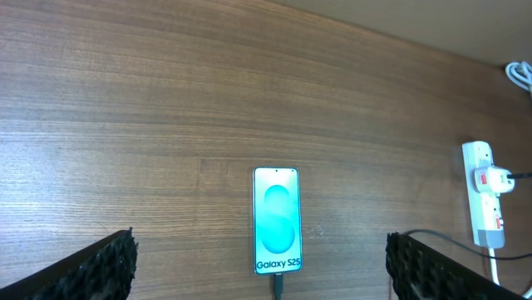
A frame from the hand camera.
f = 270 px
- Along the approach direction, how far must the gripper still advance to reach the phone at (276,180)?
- Estimated 10.4 in.
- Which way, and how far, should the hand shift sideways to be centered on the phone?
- 0.6 in right.
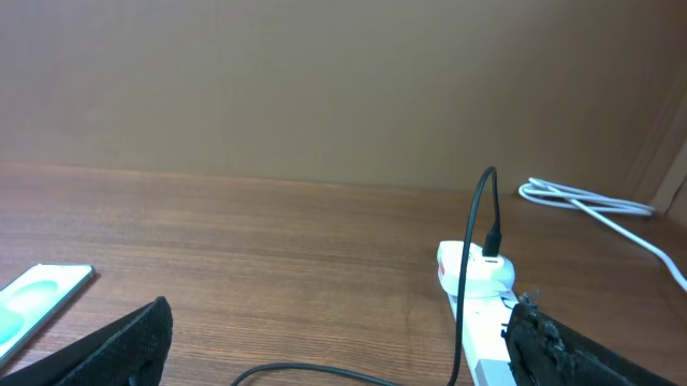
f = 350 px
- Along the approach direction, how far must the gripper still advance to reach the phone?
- Estimated 7.5 in.
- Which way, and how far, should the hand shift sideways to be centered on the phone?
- 11.8 in left.
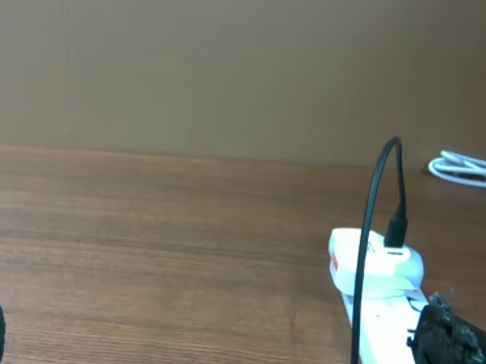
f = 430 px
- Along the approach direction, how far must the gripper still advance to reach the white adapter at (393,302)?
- Estimated 7.5 in.
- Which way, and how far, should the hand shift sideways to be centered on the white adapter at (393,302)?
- 5.6 in right.
